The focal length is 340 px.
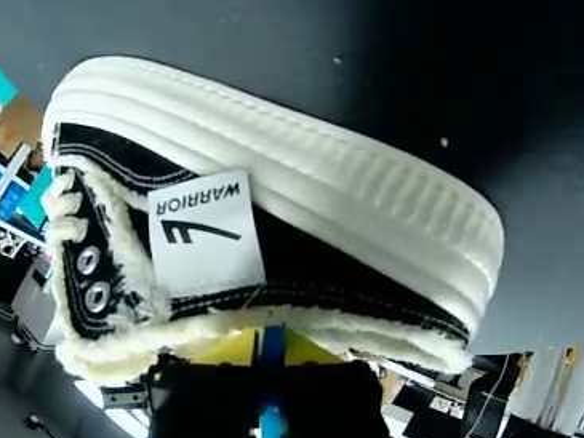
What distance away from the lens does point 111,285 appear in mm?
102

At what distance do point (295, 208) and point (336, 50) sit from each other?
0.045 metres

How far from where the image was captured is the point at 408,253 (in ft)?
0.285

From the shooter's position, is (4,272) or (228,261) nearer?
(228,261)

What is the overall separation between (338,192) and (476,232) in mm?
43

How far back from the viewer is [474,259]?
88 mm

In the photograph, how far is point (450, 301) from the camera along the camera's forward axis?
86 millimetres

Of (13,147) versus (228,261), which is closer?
(228,261)

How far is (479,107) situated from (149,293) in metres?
0.105

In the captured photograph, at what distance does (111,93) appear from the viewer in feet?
0.385

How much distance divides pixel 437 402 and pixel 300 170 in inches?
129.05

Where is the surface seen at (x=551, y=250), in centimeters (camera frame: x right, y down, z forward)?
(9.4, 1.3, 9.4)

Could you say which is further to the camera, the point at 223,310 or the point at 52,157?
the point at 52,157

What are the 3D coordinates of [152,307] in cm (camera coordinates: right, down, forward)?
(-4.2, 2.8, 9.4)

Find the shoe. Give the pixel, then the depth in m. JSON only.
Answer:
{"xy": [258, 242], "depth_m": 0.095}

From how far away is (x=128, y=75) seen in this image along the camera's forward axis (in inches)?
4.70

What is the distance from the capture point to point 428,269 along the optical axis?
0.086 m

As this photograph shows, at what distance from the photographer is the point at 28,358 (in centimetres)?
318.0
